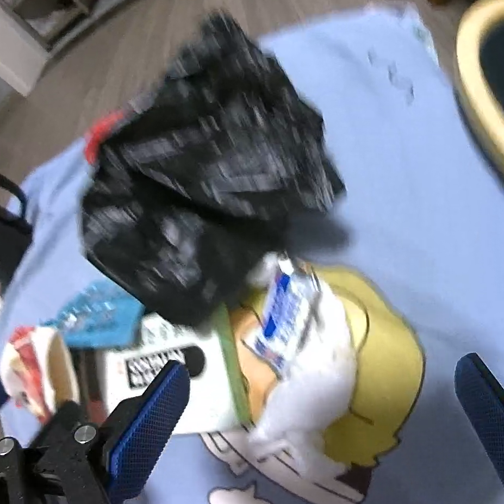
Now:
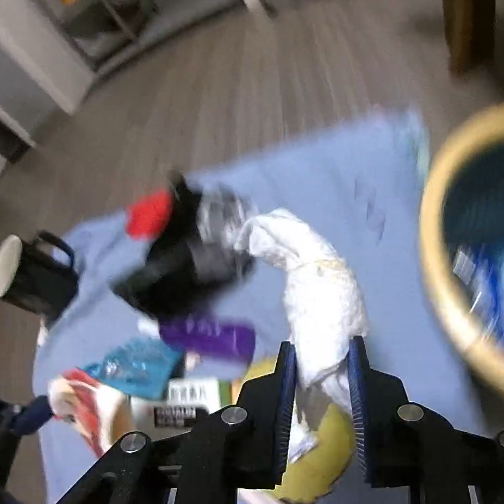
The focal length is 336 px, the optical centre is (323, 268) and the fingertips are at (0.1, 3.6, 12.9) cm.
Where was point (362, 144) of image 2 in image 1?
[366, 24]
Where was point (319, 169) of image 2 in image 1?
[323, 46]
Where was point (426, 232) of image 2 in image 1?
[469, 78]
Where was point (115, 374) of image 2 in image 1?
[74, 326]
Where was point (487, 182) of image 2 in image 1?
out of view
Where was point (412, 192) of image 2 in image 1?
[433, 66]
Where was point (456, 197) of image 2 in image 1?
[488, 58]
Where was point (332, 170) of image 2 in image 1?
[338, 45]
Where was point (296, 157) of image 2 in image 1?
[294, 38]
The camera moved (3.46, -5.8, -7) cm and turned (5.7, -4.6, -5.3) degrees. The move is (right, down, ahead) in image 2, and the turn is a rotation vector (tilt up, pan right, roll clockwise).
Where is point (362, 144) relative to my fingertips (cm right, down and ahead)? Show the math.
Match in image 1: (366, 24)
Lens distortion: too large to triangulate
Depth ≈ 31.4 cm
Right of the camera ≈ 3.8 cm
Down from the camera ≈ -12.2 cm
From the fingertips = (right, down, depth) - fingertips = (3.8, -12.2, 31.4) - (0.1, 3.6, 12.9) = (3.7, -15.8, 18.5) cm
If I closed now, would that point be between the fingertips? no
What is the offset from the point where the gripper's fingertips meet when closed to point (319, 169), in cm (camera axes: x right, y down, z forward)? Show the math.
Match in image 1: (323, 46)
Lens distortion: too large to triangulate
Depth ≈ 31.2 cm
Right of the camera ≈ -0.4 cm
Down from the camera ≈ -9.5 cm
From the fingertips = (right, down, depth) - fingertips = (-0.4, -9.5, 31.2) - (0.1, 3.6, 12.9) = (-0.5, -13.1, 18.3) cm
If I closed now, would that point be between the fingertips? no
